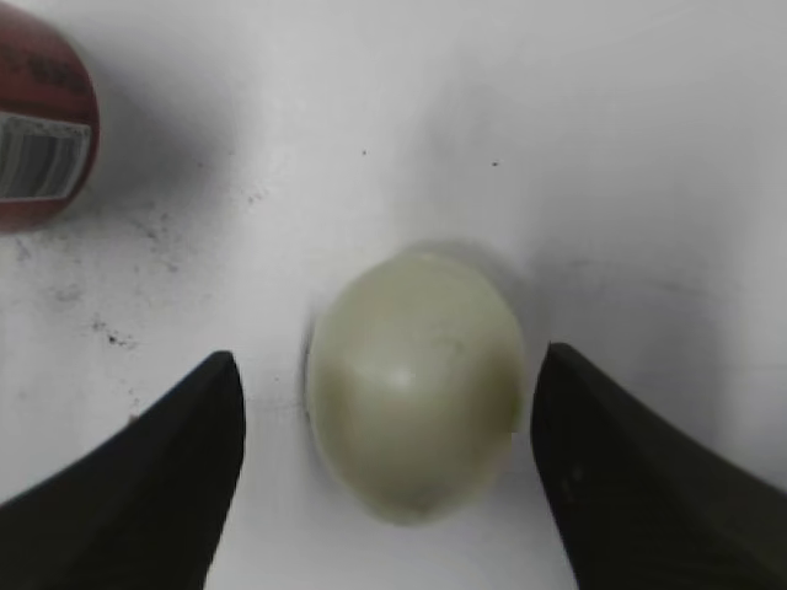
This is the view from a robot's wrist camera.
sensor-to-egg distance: 12cm
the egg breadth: 6cm
